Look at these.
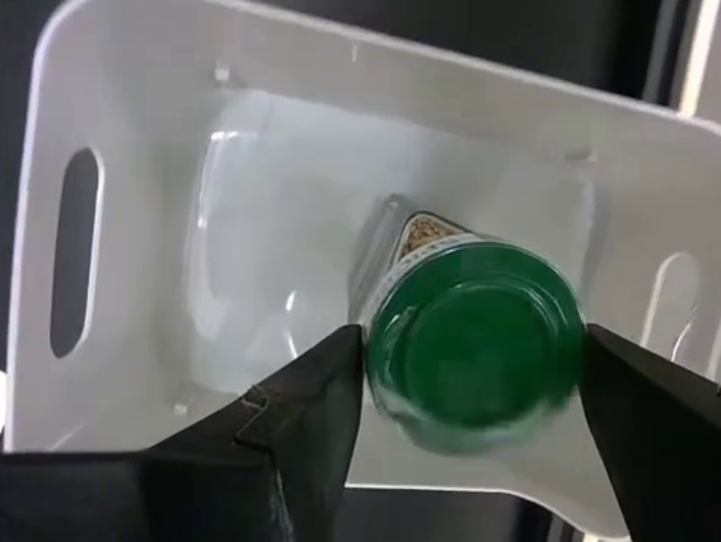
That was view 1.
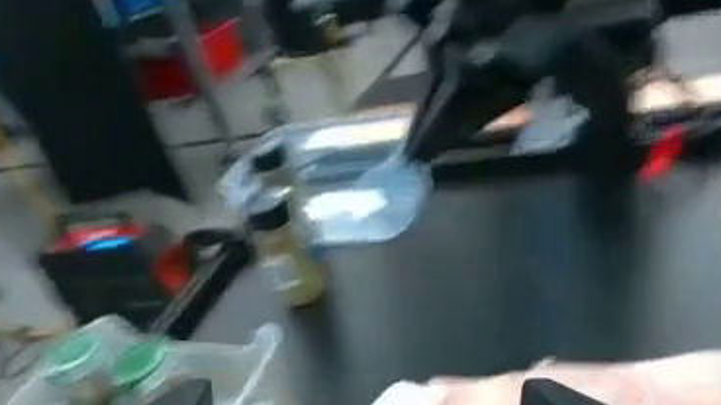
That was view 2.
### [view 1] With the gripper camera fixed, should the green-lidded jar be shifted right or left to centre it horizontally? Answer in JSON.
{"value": "left"}

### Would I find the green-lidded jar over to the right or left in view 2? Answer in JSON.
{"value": "left"}

